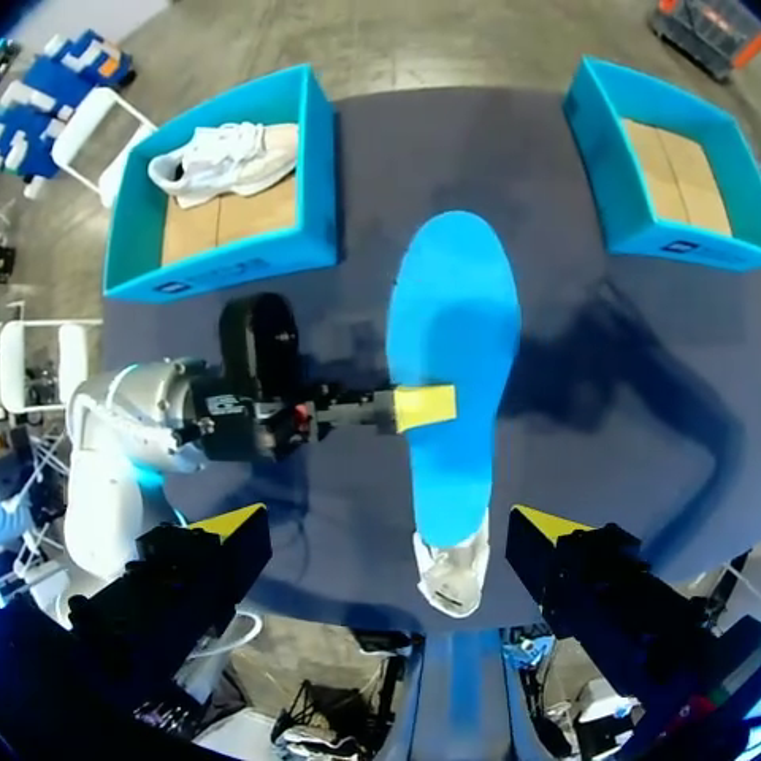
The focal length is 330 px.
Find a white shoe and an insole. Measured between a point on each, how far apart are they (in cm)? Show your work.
White shoe: at (246, 157), depth ≈ 37.8 cm
Insole: at (454, 308), depth ≈ 20.9 cm
Offset across the image ≈ 39.2 cm
Depth offset = 37.8 − 20.9 = 16.9 cm
Straight-line distance = √(offset across the image² + depth offset²) = √(39.2² + 16.9²) = 42.7 cm
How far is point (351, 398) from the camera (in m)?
0.203
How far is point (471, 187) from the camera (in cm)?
41.7
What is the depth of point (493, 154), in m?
0.404
